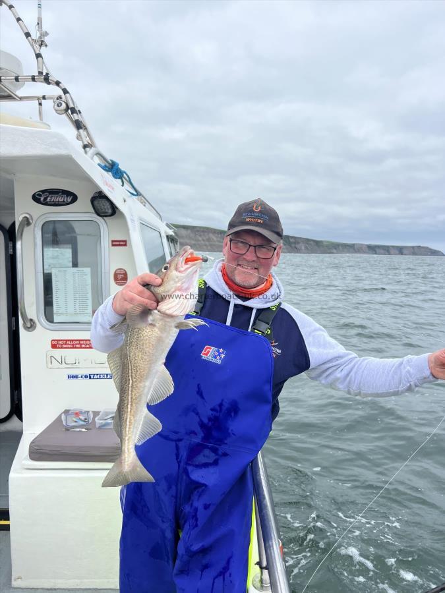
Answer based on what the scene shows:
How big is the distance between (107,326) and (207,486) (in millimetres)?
979

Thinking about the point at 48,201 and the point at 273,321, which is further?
the point at 48,201

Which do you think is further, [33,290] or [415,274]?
[415,274]

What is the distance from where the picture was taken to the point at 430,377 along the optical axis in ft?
8.09

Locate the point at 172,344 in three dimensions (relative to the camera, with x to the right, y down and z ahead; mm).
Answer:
(-254, 242, 2229)

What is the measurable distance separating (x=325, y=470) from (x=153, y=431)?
602 centimetres

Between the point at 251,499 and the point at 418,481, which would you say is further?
the point at 418,481

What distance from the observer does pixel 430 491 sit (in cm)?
670

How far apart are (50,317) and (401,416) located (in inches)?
308

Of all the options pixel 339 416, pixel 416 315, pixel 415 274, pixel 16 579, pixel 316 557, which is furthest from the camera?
pixel 415 274

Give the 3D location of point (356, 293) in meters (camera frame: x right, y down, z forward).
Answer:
(9.11, -0.20, 29.92)

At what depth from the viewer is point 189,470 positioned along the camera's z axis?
2.30m

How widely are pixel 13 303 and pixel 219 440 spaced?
4.11m

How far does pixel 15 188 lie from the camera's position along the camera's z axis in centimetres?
392

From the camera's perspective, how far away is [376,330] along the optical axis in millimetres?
17062

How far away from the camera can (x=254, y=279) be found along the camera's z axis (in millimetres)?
2611

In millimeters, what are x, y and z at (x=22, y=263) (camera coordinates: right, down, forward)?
(-1806, -301, 3977)

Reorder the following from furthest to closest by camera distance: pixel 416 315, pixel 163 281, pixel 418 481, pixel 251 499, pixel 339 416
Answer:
pixel 416 315
pixel 339 416
pixel 418 481
pixel 251 499
pixel 163 281

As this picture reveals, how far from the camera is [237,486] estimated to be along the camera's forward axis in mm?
2381

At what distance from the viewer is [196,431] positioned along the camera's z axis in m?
2.33

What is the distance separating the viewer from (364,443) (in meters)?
8.27

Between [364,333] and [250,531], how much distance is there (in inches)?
595

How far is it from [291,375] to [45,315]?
8.45 feet
